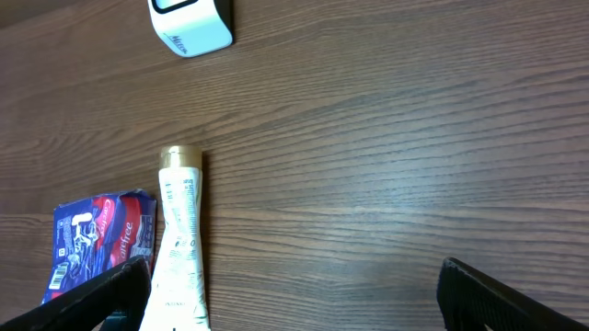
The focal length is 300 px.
Seen in this image, does the gripper lie left or right of the white scanner?
right
I need the gripper to get away from the white scanner. In the image, should it go down or up?
down
Along the horizontal axis, is the end effector right of the white tube? (yes/no)
yes
gripper close to the purple pack: should it move right or left to line up?
left
In image coordinates, must the white tube move up or down to reach the white scanner?
up
Which vertical direction in the frame gets the purple pack over to the white scanner?
up
